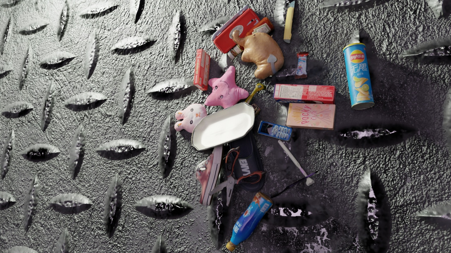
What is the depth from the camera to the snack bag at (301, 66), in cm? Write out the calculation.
Opposite edges: (302, 52), (300, 78)
True size across the view ≈ 9.6 cm
Size in the image = √((302 - 300)² + (78 - 52)²) = 26 px
Focal length ≈ 320 px
Depth = focal length · true size / size in the image = 320 · 9.6 / 26 = 118.2 cm
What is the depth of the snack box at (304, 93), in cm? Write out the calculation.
Opposite edges: (273, 93), (335, 94)
True size across the view ≈ 21.4 cm
Size in the image = √((335 - 273)² + (94 - 93)²) = 62 px
Depth = focal length · true size / size in the image = 320 · 21.4 / 62 = 110.5 cm
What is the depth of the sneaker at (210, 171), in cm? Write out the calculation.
Opposite edges: (218, 145), (203, 205)
True size across the view ≈ 22.4 cm
Size in the image = √((218 - 203)² + (205 - 145)²) = 62 px
Depth = focal length · true size / size in the image = 320 · 22.4 / 62 = 115.6 cm
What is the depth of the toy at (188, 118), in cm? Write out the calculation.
Opposite edges: (174, 115), (207, 115)
True size across the view ≈ 12.9 cm
Size in the image = 207 - 174 = 33 px
Depth = focal length · true size / size in the image = 320 · 12.9 / 33 = 125.1 cm
